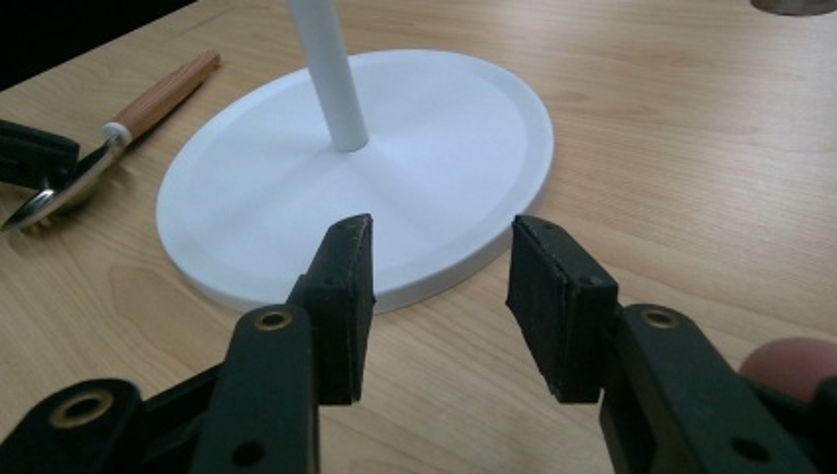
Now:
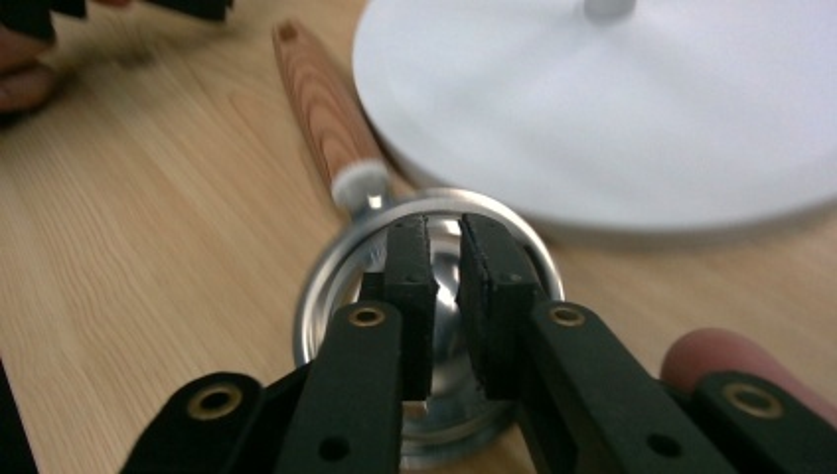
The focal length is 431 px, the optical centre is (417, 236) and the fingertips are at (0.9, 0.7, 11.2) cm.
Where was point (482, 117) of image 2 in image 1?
[248, 232]
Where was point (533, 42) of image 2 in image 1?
[296, 171]
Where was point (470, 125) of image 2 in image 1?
[238, 239]
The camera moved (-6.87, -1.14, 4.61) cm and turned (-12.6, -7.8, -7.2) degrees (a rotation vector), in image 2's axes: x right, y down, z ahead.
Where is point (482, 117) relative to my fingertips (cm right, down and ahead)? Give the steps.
Match in image 1: (248, 232)
Lens distortion: small
Corrected for the turn = (248, 232) rotated by (12.6, 7.8, 7.2) degrees = (316, 120)
Disparity in x = 316 - 482 = -166 px
Pixels from centre = 316 - 417 = -101 px
Depth = (focal length · move right - pixels from centre · move ahead) / disparity = (431 · (-6.87) - (-101) · 4.61) / (-166) = (-2960.97 - (-465.61)) / (-166) = -2495.36 / (-166) = 15.0 cm
Right of the camera = (x - centre x) · depth / focal length = (482 - 417) · 15.0 / 431 = 2.3 cm
Down from the camera = (y - centre y) · depth / focal length = (117 - 236) · 15.0 / 431 = -4.1 cm
From the fingertips = (right, down, depth) - fingertips = (2.3, -4.1, 15.0) - (0.9, 0.7, 11.2) = (1.4, -4.8, 3.8) cm
If I closed now, would that point be between the fingertips? no
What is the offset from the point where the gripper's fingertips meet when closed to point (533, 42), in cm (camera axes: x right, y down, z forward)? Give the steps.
Match in image 1: (296, 171)
Lens distortion: small
Corrected for the turn = (296, 171) rotated by (12.6, 7.8, 7.2) degrees = (367, 61)
Disparity in x = 367 - 533 = -166 px
Pixels from centre = 367 - 417 = -50 px
Depth = (focal length · move right - pixels from centre · move ahead) / disparity = (431 · (-6.87) - (-50) · 4.61) / (-166) = (-2960.97 - (-230.5)) / (-166) = -2730.47 / (-166) = 16.4 cm
Right of the camera = (x - centre x) · depth / focal length = (533 - 417) · 16.4 / 431 = 4.4 cm
Down from the camera = (y - centre y) · depth / focal length = (42 - 236) · 16.4 / 431 = -7.4 cm
From the fingertips = (right, down, depth) - fingertips = (4.4, -7.4, 16.4) - (0.9, 0.7, 11.2) = (3.5, -8.1, 5.2) cm
If I closed now, would that point be between the fingertips? no
